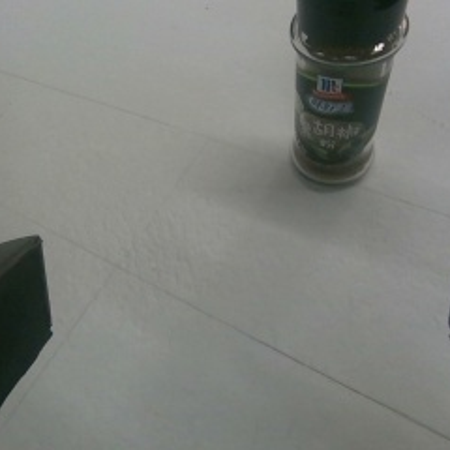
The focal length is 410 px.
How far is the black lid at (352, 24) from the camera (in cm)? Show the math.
True size ≈ 3.4 cm
Opposite edges: (299, 24), (400, 24)
Apparent size = 400 - 299 = 101 px
Depth = focal length * true size / apparent size = 410 * 3.4 / 101 = 13.8 cm
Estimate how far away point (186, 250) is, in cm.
20.4
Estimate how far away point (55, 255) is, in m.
0.215
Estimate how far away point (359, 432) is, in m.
0.152
